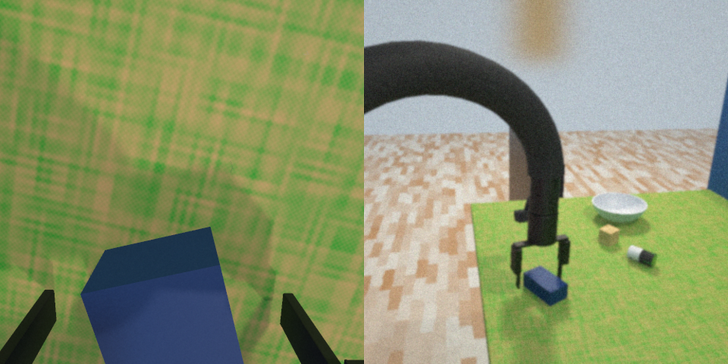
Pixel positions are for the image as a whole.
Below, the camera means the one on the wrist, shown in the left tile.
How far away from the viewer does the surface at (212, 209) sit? 12.2 cm
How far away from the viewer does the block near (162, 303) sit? 9.5 cm
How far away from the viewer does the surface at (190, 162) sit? 11.7 cm
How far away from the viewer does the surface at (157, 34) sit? 10.7 cm
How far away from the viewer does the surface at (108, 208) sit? 12.2 cm
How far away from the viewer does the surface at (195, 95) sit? 11.2 cm
